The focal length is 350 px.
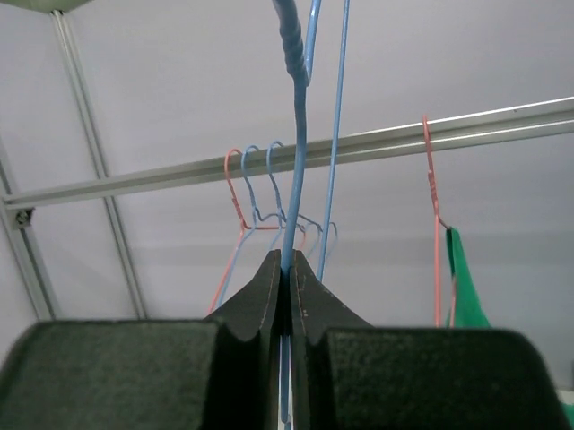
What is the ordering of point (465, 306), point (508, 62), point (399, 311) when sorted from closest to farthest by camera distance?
point (465, 306), point (508, 62), point (399, 311)

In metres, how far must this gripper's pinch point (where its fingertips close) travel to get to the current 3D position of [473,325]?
0.421

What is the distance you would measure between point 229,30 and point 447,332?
2.626 feet

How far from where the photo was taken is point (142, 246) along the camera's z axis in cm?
101.0

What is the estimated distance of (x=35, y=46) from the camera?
2.666 ft

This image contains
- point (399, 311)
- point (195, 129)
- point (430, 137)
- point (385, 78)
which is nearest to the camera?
point (430, 137)

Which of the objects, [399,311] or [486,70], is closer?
[486,70]

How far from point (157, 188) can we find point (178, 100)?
371mm

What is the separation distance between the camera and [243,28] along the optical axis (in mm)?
700

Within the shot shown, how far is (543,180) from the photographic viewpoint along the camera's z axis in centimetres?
57.0

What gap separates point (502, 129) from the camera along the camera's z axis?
1.078 feet

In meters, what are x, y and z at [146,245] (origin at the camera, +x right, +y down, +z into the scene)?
(-0.405, 0.073, 0.998)

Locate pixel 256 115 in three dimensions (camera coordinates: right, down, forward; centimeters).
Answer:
(-6.6, -22.2, 74.1)

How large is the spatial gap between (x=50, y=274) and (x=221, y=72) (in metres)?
0.639

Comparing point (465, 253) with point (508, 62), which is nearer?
point (508, 62)

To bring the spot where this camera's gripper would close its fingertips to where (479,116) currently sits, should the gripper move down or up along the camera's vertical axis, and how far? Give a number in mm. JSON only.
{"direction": "up", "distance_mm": 117}

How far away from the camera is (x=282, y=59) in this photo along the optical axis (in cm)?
68.7

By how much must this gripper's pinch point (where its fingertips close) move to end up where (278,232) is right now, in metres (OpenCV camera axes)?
(-0.020, 0.012, 0.655)

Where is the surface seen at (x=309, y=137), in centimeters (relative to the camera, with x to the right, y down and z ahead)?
(4.5, -16.8, 71.5)

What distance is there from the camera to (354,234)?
73.2 cm

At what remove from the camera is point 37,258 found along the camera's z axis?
73.7 cm

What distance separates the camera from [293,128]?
717 millimetres

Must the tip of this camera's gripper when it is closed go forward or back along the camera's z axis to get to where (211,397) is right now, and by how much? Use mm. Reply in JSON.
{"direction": "back", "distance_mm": 116}

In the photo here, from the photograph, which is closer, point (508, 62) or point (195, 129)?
point (508, 62)

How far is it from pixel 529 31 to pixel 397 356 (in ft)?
2.255

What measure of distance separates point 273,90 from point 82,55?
0.552 metres

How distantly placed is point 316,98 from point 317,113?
0.027 metres
